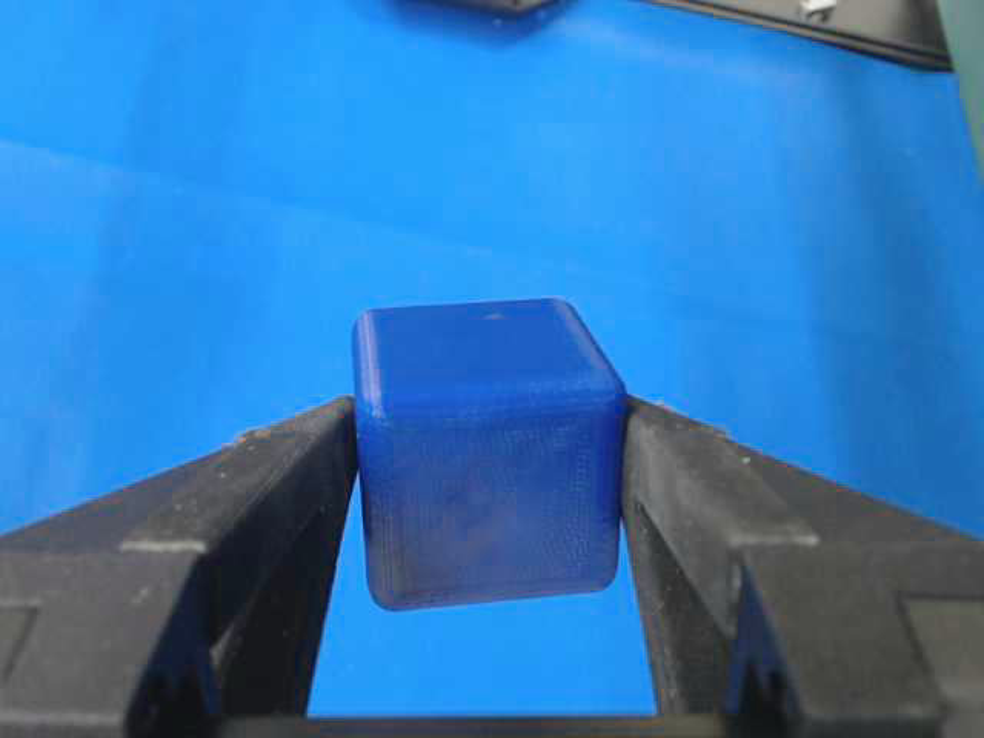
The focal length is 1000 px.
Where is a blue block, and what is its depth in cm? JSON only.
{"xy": [486, 448], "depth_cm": 13.7}
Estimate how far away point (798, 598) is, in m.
0.073
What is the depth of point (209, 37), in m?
0.577
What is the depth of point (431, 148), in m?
0.571
